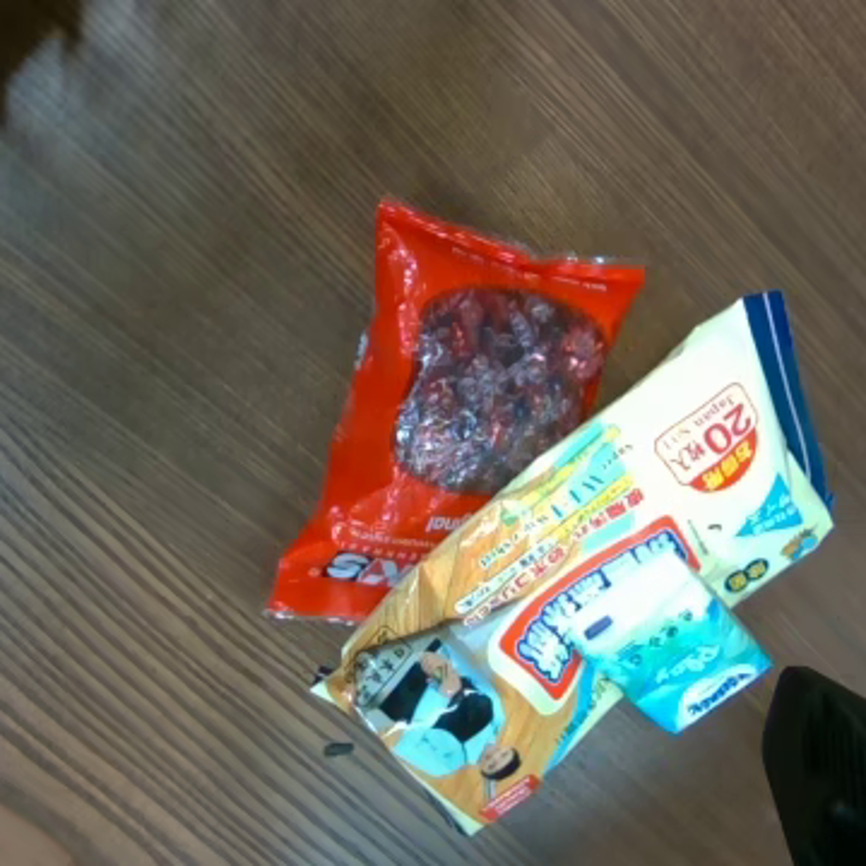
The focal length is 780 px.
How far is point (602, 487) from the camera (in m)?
0.281
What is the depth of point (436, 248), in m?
0.264
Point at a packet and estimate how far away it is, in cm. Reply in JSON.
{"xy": [681, 479], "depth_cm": 28.4}
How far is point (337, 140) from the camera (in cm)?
28.8
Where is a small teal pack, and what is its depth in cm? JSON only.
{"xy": [660, 638], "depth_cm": 29.5}
